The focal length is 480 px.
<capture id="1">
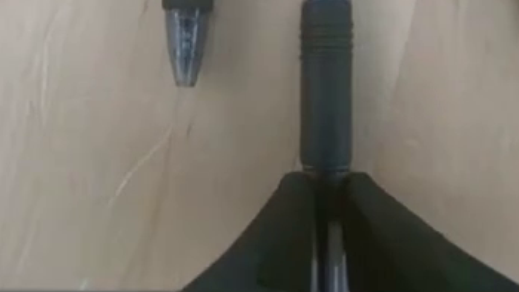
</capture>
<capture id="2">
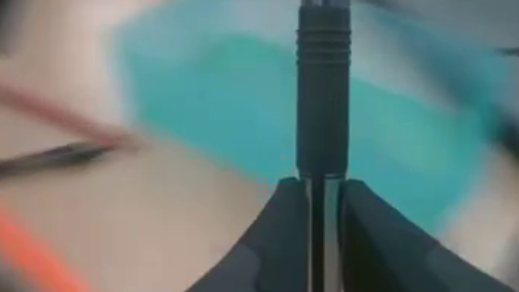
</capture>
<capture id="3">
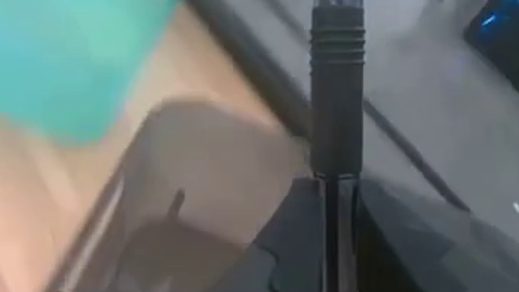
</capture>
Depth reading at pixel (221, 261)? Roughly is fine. I'd say 0.26 m.
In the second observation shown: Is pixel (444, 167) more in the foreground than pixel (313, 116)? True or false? False.
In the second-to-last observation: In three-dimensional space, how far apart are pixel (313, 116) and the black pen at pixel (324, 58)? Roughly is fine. Estimated: 0.01 m.
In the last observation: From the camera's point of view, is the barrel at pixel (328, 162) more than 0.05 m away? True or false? True.
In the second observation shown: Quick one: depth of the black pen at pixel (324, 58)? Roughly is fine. Estimated at 0.09 m.
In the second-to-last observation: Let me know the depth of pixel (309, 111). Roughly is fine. Close to 0.09 m.
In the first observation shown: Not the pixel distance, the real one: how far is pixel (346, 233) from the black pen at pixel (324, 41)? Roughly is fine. About 0.04 m apart.
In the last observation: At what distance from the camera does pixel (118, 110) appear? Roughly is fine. The depth is 0.30 m.
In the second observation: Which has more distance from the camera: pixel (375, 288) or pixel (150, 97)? That's pixel (150, 97).
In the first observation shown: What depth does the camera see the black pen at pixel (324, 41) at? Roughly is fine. It's 0.09 m away.
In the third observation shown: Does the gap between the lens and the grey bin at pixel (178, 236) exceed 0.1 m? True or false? True.
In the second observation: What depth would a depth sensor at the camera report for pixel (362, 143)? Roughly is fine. Its depth is about 0.38 m.
